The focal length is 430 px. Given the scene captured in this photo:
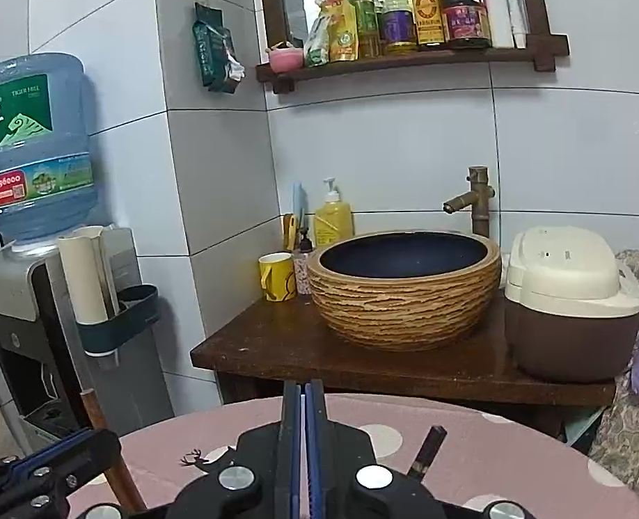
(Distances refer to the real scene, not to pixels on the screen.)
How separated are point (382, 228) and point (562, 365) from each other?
630 millimetres

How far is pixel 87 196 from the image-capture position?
2.629ft

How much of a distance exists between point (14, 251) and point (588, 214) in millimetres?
1307

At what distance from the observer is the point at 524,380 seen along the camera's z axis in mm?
590

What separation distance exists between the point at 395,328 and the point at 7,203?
30.33 inches

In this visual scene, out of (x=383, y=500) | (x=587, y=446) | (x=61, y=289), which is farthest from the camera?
(x=61, y=289)

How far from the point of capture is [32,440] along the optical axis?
84.5 centimetres

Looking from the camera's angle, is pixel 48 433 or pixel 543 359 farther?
pixel 48 433

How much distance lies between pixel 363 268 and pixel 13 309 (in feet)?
2.44

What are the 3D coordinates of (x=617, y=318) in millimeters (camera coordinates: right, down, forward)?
(412, 74, 481)

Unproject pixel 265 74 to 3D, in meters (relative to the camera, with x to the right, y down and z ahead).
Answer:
(-0.134, -0.478, 1.027)

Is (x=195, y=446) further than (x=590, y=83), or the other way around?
(x=590, y=83)

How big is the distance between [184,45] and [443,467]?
0.89m

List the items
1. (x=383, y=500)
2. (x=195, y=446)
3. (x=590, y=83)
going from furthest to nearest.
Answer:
(x=590, y=83) > (x=195, y=446) > (x=383, y=500)

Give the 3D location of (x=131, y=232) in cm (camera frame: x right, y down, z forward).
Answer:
(-41.6, -6.4, 88.6)

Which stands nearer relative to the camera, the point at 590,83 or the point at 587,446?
the point at 587,446

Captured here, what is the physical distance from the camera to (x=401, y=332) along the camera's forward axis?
2.268ft

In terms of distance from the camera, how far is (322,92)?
105.0 cm

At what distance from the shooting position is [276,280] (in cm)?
103.7

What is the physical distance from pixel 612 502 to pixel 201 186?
2.926 feet

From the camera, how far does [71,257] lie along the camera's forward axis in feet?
2.16

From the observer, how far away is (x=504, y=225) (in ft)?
3.20

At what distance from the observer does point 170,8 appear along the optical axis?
2.430 ft
